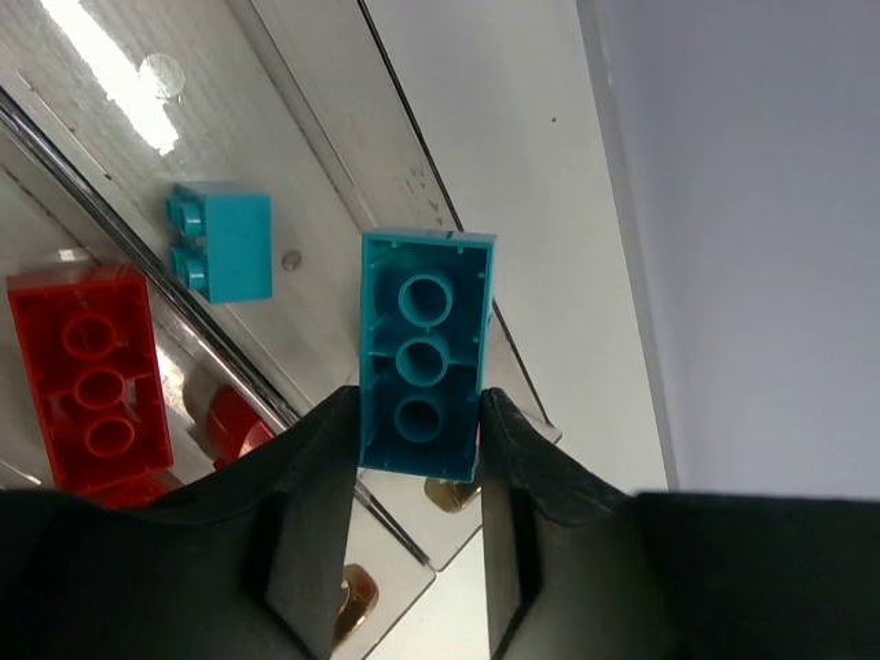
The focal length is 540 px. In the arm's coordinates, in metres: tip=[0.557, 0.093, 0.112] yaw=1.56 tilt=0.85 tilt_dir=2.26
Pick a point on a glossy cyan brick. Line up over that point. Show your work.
Glossy cyan brick: at (424, 345)
Spot straight below the gripper: (414, 399)
Error right in the image ≈ 0.000 m
Error up in the image ≈ 0.017 m
Image right, in the arm's axes = (cos(yaw), sin(yaw)) = (cos(1.56), sin(1.56)) = (0.011, 1.000)
Image up, in the arm's axes = (-sin(yaw), cos(yaw)) = (-1.000, 0.011)
Move = error right × image right + error up × image up = 0.000 × (0.011, 1.000) + 0.017 × (-1.000, 0.011) = (-0.017, 0.000) m
Target = tip + move = (0.557, 0.093) + (-0.017, 0.000) = (0.540, 0.093) m
Distance to move = √((-0.017)² + 0.000²) = 0.017 m
Already lined up (within 0.02 m)? 0.017 < 0.02, so yes
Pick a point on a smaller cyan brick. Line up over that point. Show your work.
Smaller cyan brick: at (226, 244)
Spot straight below the gripper: (414, 399)
Error right in the image ≈ -0.028 m
Error up in the image ≈ 0.039 m
Image right, in the arm's axes = (cos(yaw), sin(yaw)) = (cos(1.56), sin(1.56)) = (0.011, 1.000)
Image up, in the arm's axes = (-sin(yaw), cos(yaw)) = (-1.000, 0.011)
Move = error right × image right + error up × image up = -0.028 × (0.011, 1.000) + 0.039 × (-1.000, 0.011) = (-0.039, -0.028) m
Target = tip + move = (0.557, 0.093) + (-0.039, -0.028) = (0.518, 0.065) m
Distance to move = √((-0.039)² + (-0.028)²) = 0.048 m
Already lined up (within 0.02 m)? 0.048 ≥ 0.02, so no
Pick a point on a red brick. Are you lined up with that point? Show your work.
Red brick: at (90, 380)
Spot straight below the gripper: (414, 399)
Error right in the image ≈ -0.068 m
Error up in the image ≈ 0.002 m
Image right, in the arm's axes = (cos(yaw), sin(yaw)) = (cos(1.56), sin(1.56)) = (0.011, 1.000)
Image up, in the arm's axes = (-sin(yaw), cos(yaw)) = (-1.000, 0.011)
Move = error right × image right + error up × image up = -0.068 × (0.011, 1.000) + 0.002 × (-1.000, 0.011) = (-0.003, -0.068) m
Target = tip + move = (0.557, 0.093) + (-0.003, -0.068) = (0.554, 0.025) m
Distance to move = √((-0.003)² + (-0.068)²) = 0.068 m
Lined up (within 0.02 m)? 0.068 ≥ 0.02, so no
